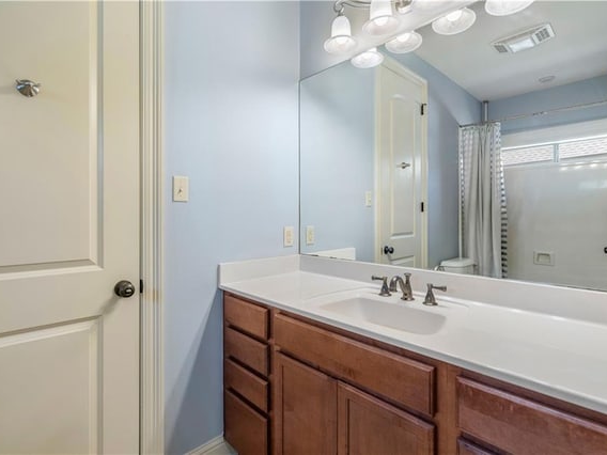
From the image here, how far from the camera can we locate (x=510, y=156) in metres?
1.24

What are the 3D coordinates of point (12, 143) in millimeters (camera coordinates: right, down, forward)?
(-950, -273, 1010)

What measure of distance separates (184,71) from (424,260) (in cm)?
136

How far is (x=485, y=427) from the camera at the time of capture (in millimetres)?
710

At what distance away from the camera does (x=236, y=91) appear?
159cm

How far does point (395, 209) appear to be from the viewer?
1.61 meters

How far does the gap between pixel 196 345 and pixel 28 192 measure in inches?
34.9

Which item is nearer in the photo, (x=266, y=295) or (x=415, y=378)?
(x=415, y=378)

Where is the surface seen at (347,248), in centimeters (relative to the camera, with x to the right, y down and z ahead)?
(24, 11, 176)

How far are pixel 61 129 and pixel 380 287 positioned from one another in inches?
55.5

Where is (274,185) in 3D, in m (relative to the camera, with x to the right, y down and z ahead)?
(-0.17, -0.23, 1.77)

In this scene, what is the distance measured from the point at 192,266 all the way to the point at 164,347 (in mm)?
359

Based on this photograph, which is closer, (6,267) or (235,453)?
(6,267)

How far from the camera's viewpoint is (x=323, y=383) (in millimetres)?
1042

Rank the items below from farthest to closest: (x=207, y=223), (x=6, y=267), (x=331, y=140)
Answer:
(x=331, y=140), (x=207, y=223), (x=6, y=267)

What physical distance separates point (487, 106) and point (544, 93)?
175 millimetres

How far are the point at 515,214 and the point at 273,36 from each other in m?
1.50

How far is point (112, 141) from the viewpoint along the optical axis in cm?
120

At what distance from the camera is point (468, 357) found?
746 millimetres

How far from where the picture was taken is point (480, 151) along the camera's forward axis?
1302 millimetres

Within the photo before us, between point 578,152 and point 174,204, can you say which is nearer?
point 578,152

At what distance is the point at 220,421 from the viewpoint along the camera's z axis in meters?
1.53

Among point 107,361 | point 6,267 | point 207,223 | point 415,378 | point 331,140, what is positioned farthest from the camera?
point 331,140
